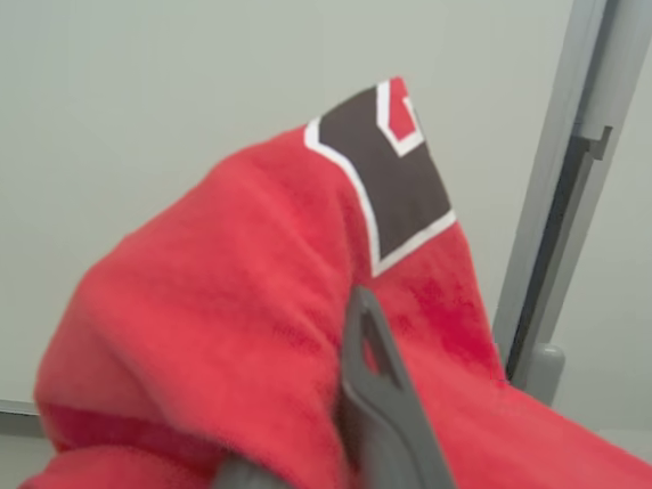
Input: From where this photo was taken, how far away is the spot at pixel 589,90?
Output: 0.543 metres
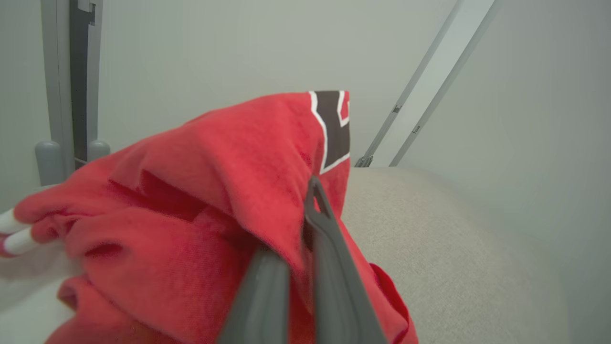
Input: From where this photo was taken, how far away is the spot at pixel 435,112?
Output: 1.023 metres
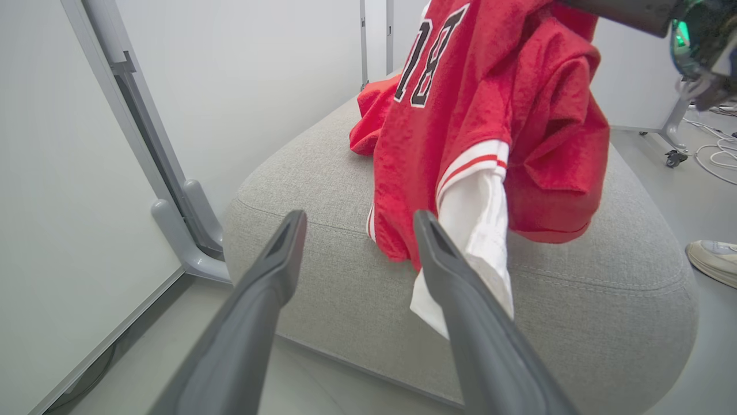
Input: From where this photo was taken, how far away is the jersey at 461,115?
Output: 0.178 metres
